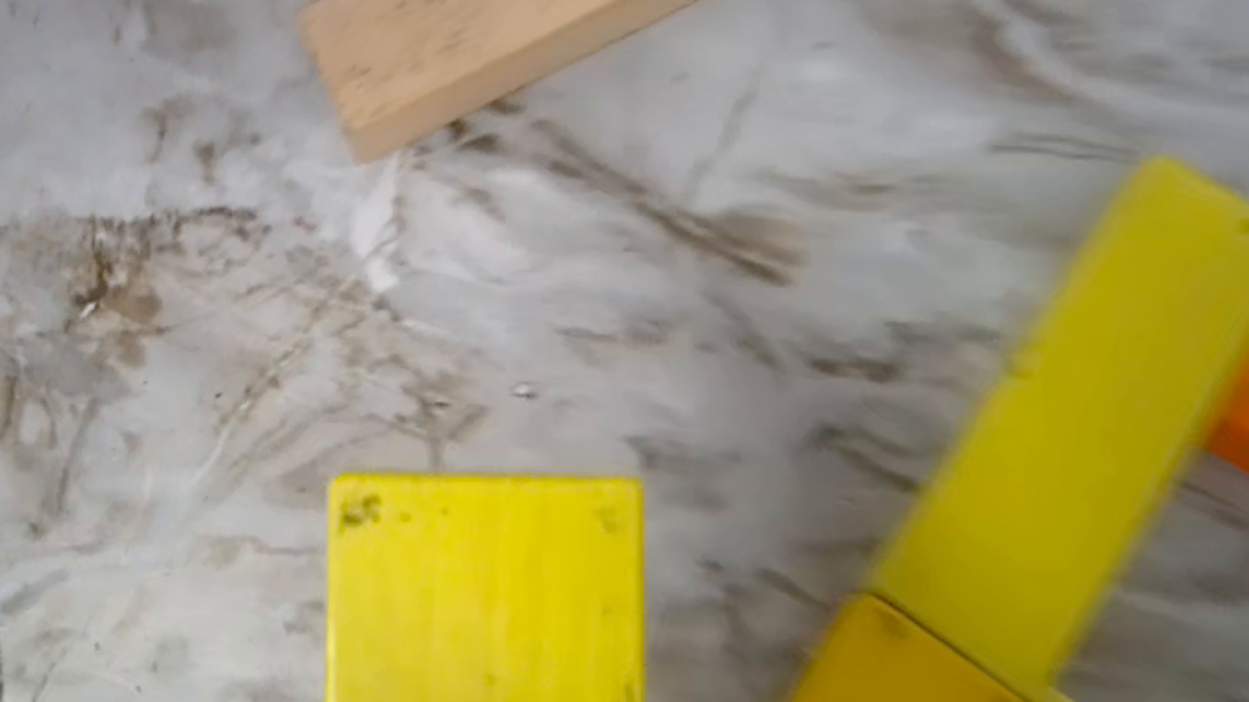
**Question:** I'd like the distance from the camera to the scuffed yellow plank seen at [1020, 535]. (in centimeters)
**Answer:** around 16.3 centimeters

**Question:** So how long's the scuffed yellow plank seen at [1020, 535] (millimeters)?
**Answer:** around 88 millimeters

